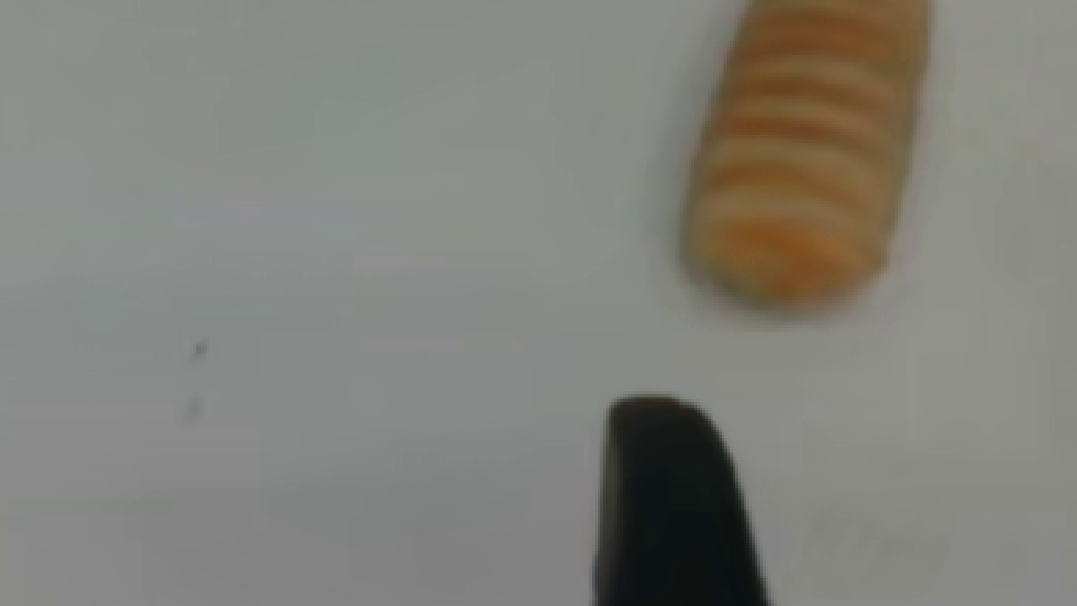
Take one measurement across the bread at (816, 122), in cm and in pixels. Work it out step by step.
Actual span ≈ 6.3 cm
Endpoints: (716, 99), (909, 145)
Span in pixels = sqrt((909 - 716)^2 + (145 - 99)^2) = 198 px
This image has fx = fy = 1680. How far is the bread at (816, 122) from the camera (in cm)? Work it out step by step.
Distance from the camera = focal length * actual span / span in pixels = 1680 * 6.3 / 198 = 53.5 cm
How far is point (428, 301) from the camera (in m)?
0.55
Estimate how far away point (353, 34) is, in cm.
62.8
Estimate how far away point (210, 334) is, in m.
0.55
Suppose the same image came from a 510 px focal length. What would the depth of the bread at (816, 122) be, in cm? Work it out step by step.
Distance from the camera = focal length * actual span / span in pixels = 510 * 6.3 / 198 = 16.2 cm
